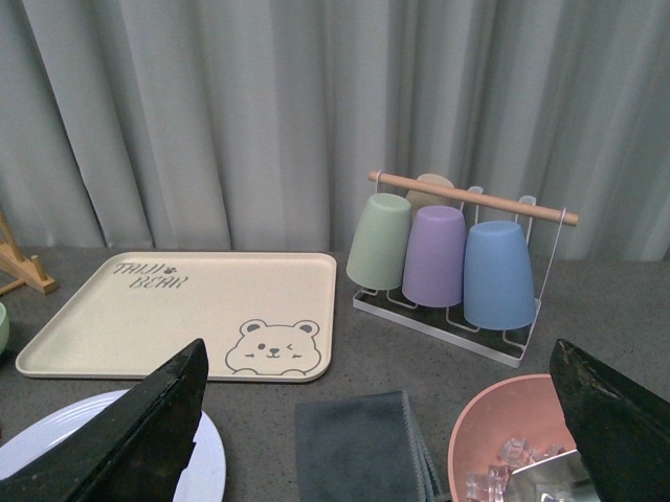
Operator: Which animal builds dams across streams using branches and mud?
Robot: The beaver
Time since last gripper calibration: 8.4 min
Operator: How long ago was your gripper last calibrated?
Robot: 8.4 minutes ago
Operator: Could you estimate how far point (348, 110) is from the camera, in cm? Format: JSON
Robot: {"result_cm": 63.0}
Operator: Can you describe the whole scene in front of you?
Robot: I see a dark grey table with a pale curtain behind it. A cream tray with a winking bear drawing lies towards the left, and a rack of upside-down cups stands towards the right. Nearer to me are a white round dish, a folded dark cloth and a pink bowl holding clear cubes and a metal scoop-like item.
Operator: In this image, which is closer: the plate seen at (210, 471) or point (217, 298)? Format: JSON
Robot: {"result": "plate seen at (210, 471)"}
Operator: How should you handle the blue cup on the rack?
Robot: Grip it gently around its sides and lift it clear of the rack without knocking the cups beside it.
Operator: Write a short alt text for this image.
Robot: A dark tabletop with a cream bear tray, pastel cups on a rack, a folded cloth and a pink bowl in front of a grey curtain.
